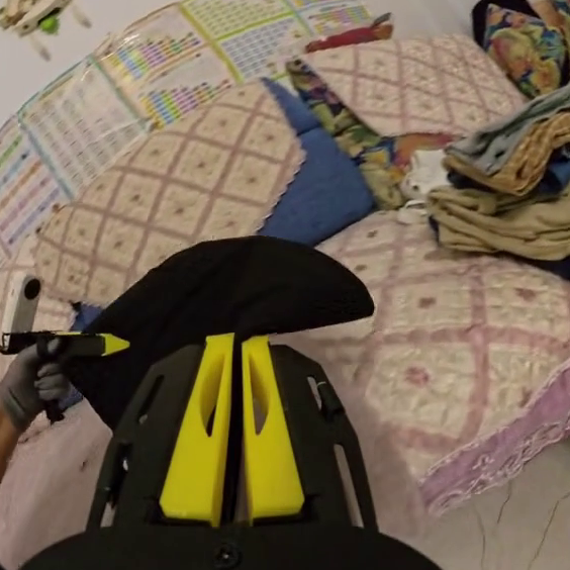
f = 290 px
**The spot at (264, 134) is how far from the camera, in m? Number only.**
1.24

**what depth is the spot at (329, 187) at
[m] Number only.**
1.26

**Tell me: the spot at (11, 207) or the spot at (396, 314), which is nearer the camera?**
spot at (396, 314)

